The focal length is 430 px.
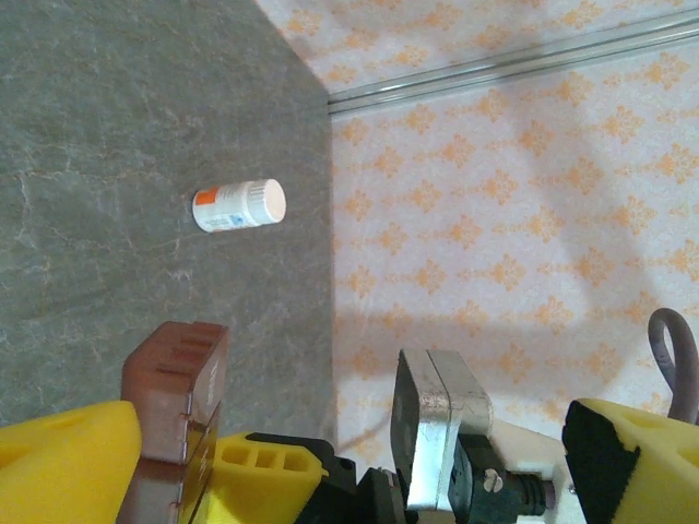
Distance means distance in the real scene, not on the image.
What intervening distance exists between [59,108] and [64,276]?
11.8cm

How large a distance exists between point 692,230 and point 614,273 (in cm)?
11.5

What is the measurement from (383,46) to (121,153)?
0.483 m

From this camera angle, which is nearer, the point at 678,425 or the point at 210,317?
the point at 678,425

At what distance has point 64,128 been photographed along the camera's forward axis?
0.988ft

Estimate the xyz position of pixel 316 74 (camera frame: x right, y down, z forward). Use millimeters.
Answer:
(-48, -326, 740)

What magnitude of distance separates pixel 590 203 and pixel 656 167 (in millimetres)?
100

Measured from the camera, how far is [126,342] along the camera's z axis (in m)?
0.336

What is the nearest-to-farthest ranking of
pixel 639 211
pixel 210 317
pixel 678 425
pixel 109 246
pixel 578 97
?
pixel 678 425 → pixel 109 246 → pixel 210 317 → pixel 639 211 → pixel 578 97

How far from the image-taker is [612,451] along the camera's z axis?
0.253ft

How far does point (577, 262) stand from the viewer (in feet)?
2.127

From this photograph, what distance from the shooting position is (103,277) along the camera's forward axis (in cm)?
32.1

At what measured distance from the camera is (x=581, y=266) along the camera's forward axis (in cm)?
64.6

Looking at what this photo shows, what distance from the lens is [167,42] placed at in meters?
0.403

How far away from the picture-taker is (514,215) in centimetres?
68.9

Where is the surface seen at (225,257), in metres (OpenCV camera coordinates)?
(-0.128, -0.006, 0.464)

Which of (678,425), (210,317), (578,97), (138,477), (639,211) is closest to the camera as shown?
(678,425)

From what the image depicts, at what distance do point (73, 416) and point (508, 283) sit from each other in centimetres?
67.8

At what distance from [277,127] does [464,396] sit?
53.7cm

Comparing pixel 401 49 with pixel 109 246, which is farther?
pixel 401 49

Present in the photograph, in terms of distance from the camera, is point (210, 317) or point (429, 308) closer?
point (210, 317)

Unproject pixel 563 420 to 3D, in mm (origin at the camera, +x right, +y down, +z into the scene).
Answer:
(324, 234, 631)

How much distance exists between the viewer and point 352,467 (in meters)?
0.179
